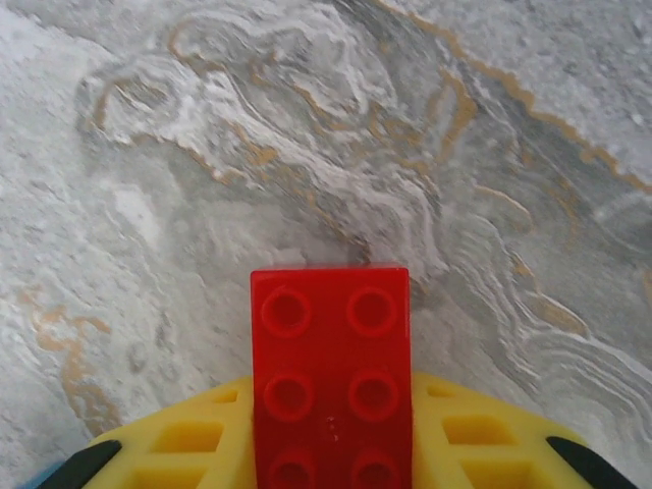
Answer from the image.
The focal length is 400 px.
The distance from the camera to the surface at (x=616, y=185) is 9.2 cm.
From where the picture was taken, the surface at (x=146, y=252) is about 10.3 cm away.
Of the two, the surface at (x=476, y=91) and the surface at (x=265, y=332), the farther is the surface at (x=476, y=91).
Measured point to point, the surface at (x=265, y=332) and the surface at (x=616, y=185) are 8.7 cm apart.
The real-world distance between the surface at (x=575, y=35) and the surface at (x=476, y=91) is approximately 2.6 cm.
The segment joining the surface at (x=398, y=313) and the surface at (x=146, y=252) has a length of 6.8 cm.
